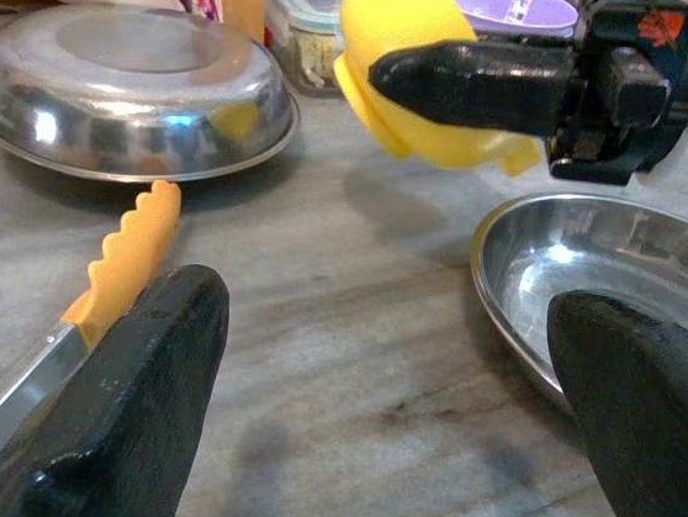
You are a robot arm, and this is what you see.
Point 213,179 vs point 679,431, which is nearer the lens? Point 679,431
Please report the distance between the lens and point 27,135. Approx. 9.1 in
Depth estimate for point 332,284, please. Approx. 8.4 in
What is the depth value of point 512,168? Approx. 7.9 in
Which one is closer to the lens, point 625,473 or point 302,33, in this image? Point 625,473
